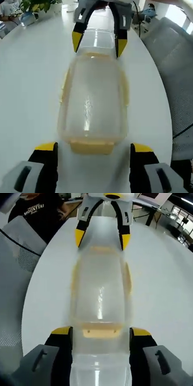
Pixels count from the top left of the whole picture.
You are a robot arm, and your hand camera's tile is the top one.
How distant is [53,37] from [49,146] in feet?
1.105

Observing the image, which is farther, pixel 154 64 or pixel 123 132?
pixel 154 64

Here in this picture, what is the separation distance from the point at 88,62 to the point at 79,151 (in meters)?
0.176

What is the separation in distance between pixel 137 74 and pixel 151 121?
0.111 m

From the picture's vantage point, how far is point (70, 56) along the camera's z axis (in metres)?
0.203

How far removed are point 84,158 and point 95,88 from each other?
4.89 inches

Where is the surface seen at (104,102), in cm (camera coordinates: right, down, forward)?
(1.3, 1.0, 15.8)

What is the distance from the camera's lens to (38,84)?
16.5 cm

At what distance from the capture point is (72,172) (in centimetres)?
10.2

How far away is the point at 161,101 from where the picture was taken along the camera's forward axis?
0.564 ft

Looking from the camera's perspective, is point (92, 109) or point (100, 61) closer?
point (92, 109)

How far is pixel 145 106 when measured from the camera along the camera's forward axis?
16.2cm

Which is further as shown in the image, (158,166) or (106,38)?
(106,38)

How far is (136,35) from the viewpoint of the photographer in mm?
311

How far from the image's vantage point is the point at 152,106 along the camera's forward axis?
0.164 m

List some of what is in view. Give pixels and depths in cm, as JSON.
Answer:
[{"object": "container", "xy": [93, 98], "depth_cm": 15.9}]

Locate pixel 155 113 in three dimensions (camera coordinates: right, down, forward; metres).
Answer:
(0.123, 0.032, 0.158)

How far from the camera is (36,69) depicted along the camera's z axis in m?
0.182
